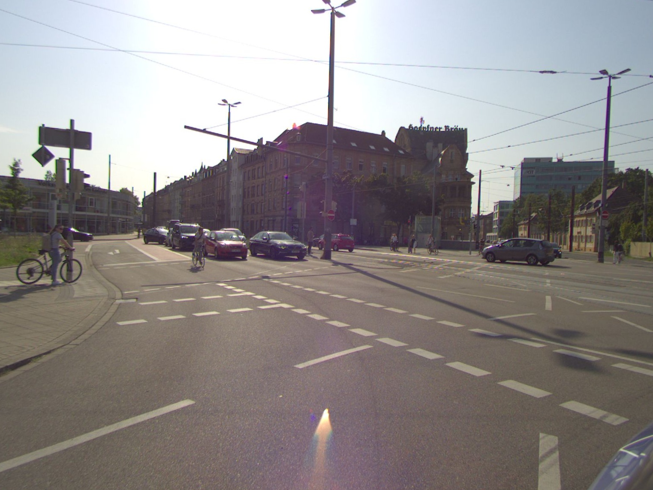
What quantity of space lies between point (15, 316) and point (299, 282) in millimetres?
7759

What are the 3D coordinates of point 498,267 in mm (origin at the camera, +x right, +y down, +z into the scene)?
(8768, 1111, 22637)

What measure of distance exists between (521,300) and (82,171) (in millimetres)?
12282

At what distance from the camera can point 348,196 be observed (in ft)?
202

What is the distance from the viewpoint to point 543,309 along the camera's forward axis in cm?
952

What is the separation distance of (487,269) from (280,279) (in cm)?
1163

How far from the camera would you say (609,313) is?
9.38 m

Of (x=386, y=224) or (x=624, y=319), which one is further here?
(x=386, y=224)

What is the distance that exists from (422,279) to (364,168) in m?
61.6

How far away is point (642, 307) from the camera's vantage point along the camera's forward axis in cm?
1077

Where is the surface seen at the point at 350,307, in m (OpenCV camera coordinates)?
(0.50, 1.24, 9.00)

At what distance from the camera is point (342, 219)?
2528 inches

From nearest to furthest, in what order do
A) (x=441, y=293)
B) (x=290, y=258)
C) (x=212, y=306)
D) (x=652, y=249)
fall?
(x=212, y=306), (x=441, y=293), (x=290, y=258), (x=652, y=249)

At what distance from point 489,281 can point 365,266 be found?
5.39 meters

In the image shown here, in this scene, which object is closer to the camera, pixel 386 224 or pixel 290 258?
pixel 290 258

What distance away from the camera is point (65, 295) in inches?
366

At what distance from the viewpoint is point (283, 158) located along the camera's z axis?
7102 cm

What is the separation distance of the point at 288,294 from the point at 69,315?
4915 mm

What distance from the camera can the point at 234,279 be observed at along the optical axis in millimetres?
13611

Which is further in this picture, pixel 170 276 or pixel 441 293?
pixel 170 276

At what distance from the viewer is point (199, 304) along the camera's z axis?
8966 millimetres

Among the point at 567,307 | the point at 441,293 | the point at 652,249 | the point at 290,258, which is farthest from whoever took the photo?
the point at 652,249

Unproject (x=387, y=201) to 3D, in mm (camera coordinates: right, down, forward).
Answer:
(9696, -6631, 69000)
